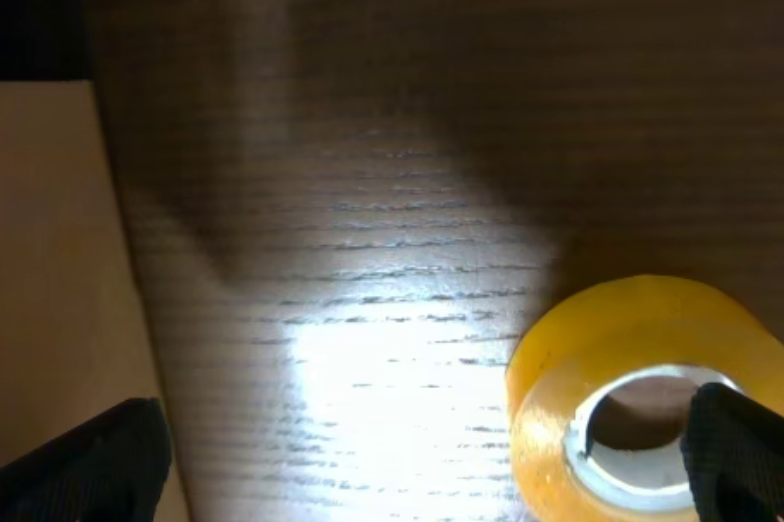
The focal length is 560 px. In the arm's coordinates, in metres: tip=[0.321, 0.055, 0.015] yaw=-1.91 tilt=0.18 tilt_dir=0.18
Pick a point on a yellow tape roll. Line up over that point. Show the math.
Yellow tape roll: pixel (645, 326)
Spot straight below the gripper: (420, 359)
Gap right in the picture ≈ 0.040 m
Gap up in the picture ≈ 0.018 m
Picture right, in the arm's axes = (cos(yaw), sin(yaw)) = (cos(-1.91), sin(-1.91)) = (-0.333, -0.943)
Picture up, in the arm's axes = (-sin(yaw), cos(yaw)) = (0.943, -0.333)
Move = gap right * picture right + gap up * picture up = 0.040 * (-0.333, -0.943) + 0.018 * (0.943, -0.333) = (0.004, -0.044) m
Target = tip + move = (0.321, 0.055) + (0.004, -0.044) = (0.325, 0.011) m
Distance to move = sqrt(0.004^2 + (-0.044)^2) = 0.044 m
Already lined up (within 0.02 m)? 0.044 >= 0.02, so no
